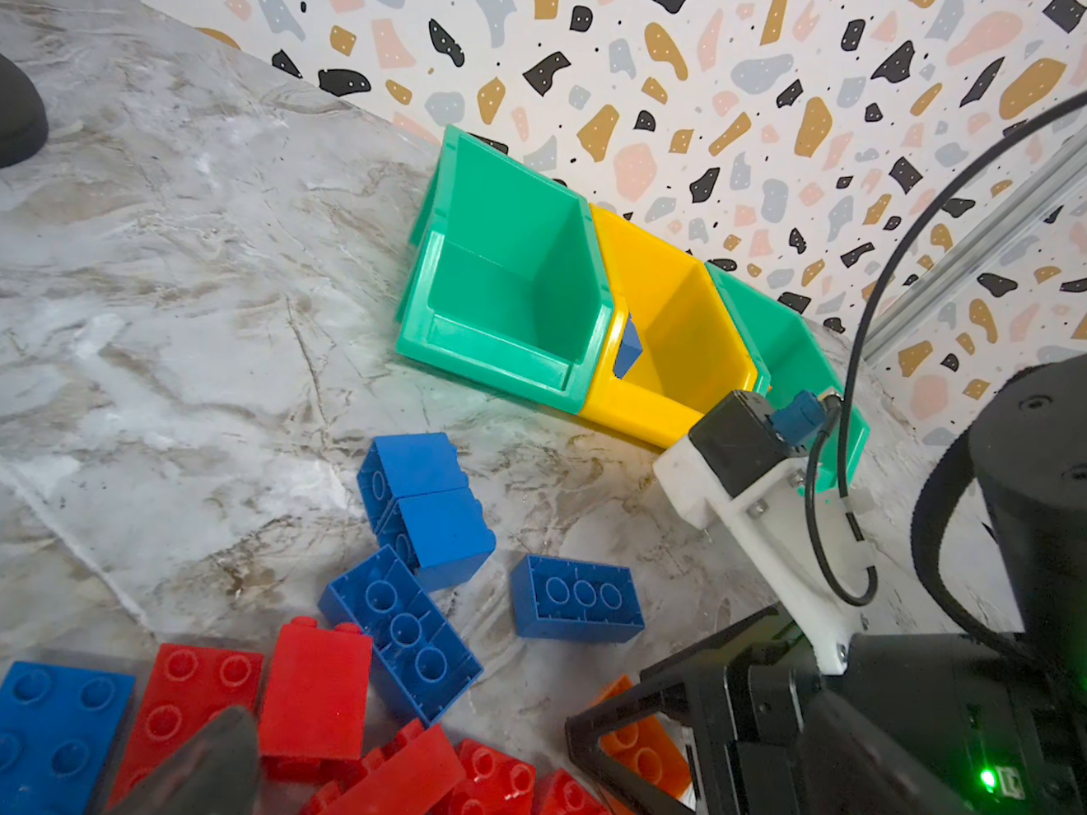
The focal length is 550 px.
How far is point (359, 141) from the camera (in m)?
0.475
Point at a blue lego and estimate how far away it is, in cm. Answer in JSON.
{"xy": [375, 597], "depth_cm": 22.1}
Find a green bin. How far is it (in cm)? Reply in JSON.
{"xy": [507, 305], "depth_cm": 43.0}
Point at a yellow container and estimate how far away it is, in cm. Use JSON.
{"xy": [694, 364], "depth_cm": 44.3}
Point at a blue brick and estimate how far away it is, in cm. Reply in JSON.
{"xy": [573, 600], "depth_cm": 26.2}
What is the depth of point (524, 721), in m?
0.235
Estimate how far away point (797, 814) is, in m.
0.143
